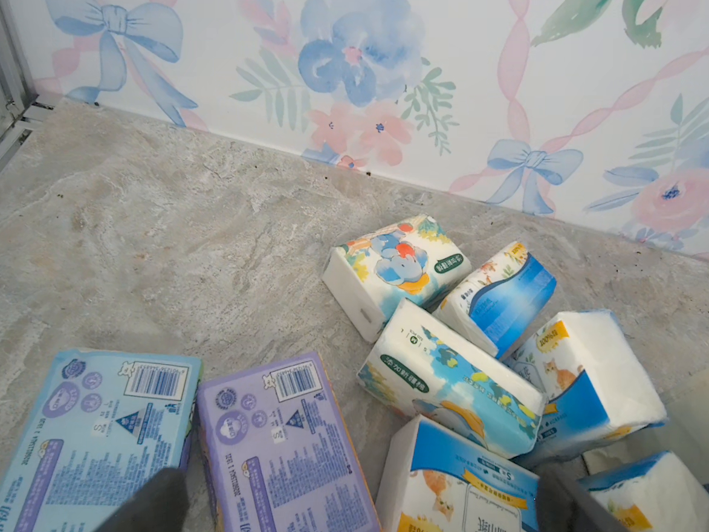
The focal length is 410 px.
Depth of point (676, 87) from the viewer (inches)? 20.1 inches
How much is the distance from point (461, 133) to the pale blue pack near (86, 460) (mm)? 526 millimetres
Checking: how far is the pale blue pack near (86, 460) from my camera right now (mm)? 256 millimetres
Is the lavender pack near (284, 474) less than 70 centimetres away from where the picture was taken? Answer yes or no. yes
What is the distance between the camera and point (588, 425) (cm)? 31.3 centimetres
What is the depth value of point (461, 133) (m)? 0.565 metres
